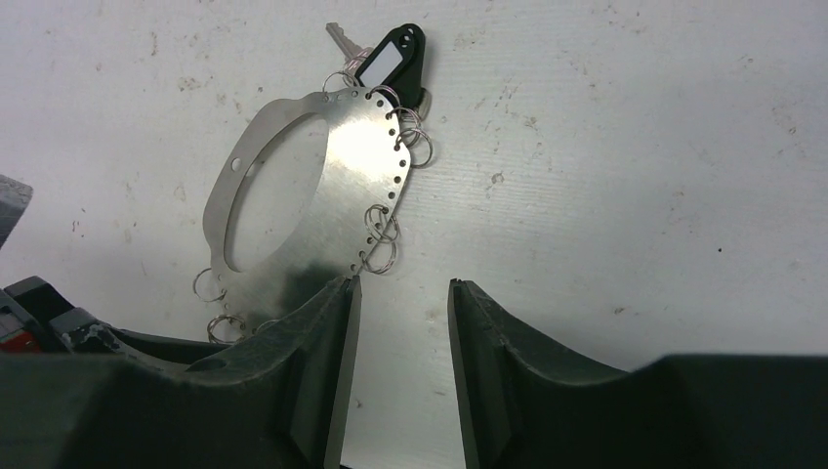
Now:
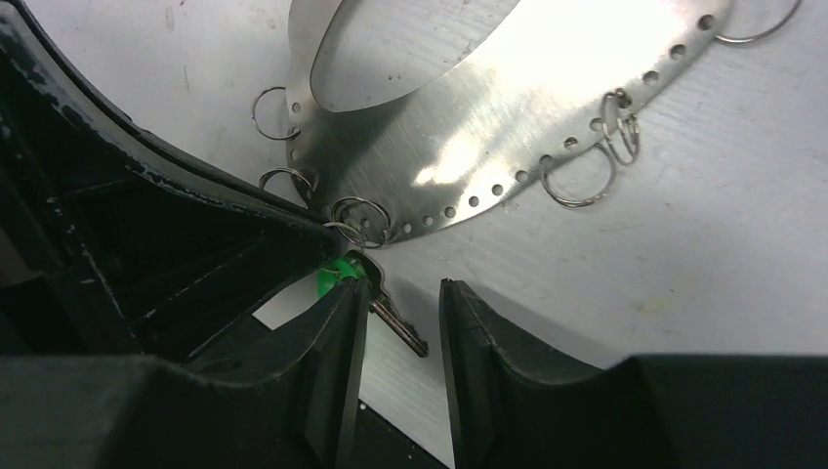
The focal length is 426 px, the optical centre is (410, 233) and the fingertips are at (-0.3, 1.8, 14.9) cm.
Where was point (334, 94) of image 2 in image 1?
[241, 261]
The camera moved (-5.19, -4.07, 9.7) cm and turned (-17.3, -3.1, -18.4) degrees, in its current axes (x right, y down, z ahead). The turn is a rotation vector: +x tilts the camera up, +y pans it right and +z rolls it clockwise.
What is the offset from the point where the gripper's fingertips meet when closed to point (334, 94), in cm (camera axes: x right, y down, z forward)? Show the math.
Same point in image 1: (241, 261)
Lens distortion: small
Corrected for the turn = (241, 261) rotated by (17.3, 3.1, 18.4) degrees = (281, 80)
Parallax in x = 281 - 334 = -53 px
Pixels from centre = 281 - 410 = -129 px
Depth = (focal length · move right - pixels from centre · move ahead) / parallax = (426 · (-5.19) - (-129) · 9.7) / (-53) = (-2210.94 - (-1251.3)) / (-53) = -959.64 / (-53) = 18.1 cm
Right of the camera = (x - centre x) · depth / focal length = (334 - 410) · 18.1 / 426 = -3.2 cm
Down from the camera = (y - centre y) · depth / focal length = (94 - 233) · 18.1 / 426 = -5.9 cm
From the fingertips = (right, down, depth) - fingertips = (-3.2, -5.9, 18.1) - (-0.3, 1.8, 14.9) = (-2.9, -7.7, 3.2) cm
Would closing now pinch that exact spot? no
